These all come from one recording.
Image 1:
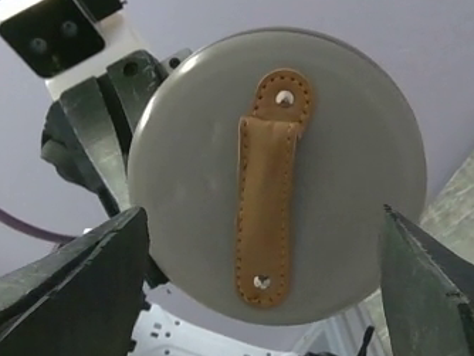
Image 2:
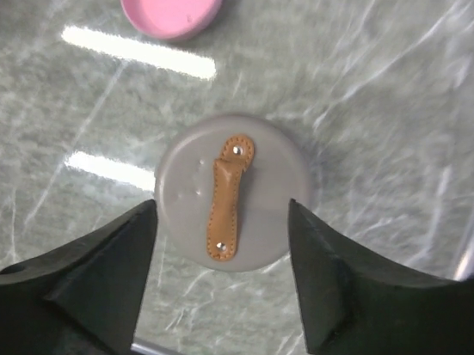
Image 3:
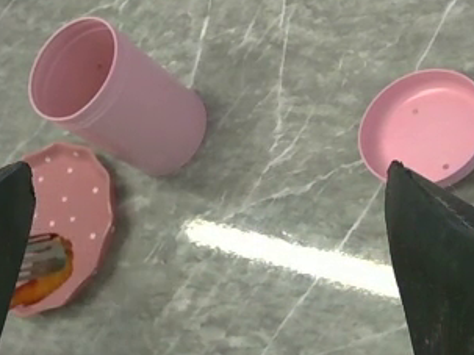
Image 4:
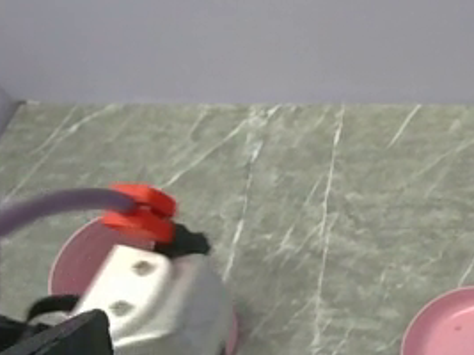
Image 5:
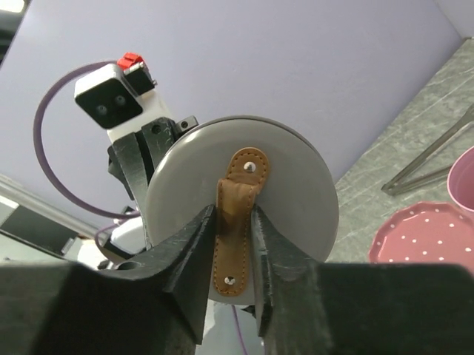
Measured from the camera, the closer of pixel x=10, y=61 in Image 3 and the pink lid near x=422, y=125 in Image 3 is the pink lid near x=422, y=125 in Image 3.
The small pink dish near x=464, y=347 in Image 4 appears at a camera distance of 56.9 centimeters.
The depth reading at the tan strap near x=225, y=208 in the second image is 20.9 centimeters.
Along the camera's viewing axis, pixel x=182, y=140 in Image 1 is 18.8 centimeters out.
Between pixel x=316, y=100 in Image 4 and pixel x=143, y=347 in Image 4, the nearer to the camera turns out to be pixel x=143, y=347 in Image 4.
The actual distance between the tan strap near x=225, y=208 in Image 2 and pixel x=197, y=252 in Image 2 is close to 4.2 centimeters.
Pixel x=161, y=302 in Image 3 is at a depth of 61.4 centimeters.
